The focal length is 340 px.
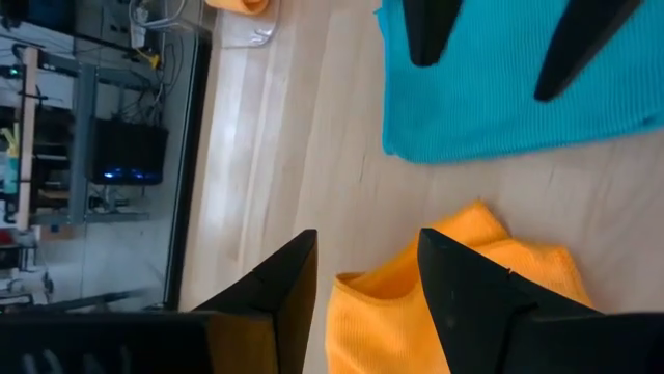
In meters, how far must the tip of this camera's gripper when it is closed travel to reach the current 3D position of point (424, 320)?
0.13

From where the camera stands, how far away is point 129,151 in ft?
8.48

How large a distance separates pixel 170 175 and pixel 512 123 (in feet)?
8.95

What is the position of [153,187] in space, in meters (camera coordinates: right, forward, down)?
(-1.508, 2.771, -0.021)

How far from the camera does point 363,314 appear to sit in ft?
0.68

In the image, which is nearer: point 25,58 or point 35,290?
point 25,58

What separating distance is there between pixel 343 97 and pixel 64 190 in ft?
10.48

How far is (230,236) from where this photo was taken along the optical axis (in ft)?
1.42

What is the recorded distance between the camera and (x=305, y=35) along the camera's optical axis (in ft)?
1.14

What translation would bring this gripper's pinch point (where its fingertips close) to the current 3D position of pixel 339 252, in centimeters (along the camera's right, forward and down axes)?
(-0.6, 19.6, 3.8)

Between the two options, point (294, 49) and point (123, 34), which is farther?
point (123, 34)

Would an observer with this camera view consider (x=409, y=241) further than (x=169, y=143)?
No

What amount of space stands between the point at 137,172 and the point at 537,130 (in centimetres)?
299.8

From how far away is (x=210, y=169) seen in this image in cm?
47.5

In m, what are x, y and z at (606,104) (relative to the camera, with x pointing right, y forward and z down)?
(0.145, 0.177, -0.046)

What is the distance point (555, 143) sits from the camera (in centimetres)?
19.3

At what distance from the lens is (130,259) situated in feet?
9.94

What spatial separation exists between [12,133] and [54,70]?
1.868ft

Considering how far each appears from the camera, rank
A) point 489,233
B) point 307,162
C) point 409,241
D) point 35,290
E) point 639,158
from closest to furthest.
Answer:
point 639,158 < point 489,233 < point 409,241 < point 307,162 < point 35,290

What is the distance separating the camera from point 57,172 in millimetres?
2627

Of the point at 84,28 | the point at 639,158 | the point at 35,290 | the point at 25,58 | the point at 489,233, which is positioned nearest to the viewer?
the point at 639,158

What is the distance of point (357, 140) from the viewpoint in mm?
297

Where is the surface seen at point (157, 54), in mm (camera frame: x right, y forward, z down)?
(-1446, 2710, -1102)

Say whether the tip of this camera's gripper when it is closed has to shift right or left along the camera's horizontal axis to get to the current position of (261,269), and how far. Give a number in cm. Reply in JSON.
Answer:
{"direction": "left", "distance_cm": 2.7}

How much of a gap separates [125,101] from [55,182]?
843 millimetres

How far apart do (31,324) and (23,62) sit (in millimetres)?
3265

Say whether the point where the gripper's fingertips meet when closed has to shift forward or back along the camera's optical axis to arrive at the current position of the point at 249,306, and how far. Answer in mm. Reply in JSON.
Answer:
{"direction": "back", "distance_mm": 49}
